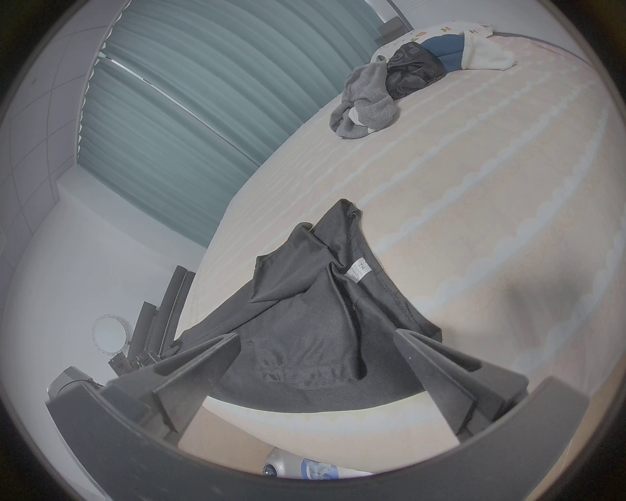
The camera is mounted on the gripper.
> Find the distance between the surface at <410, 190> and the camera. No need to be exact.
175 millimeters
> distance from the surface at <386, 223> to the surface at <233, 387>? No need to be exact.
316 millimeters
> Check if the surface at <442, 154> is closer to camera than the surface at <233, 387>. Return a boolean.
true
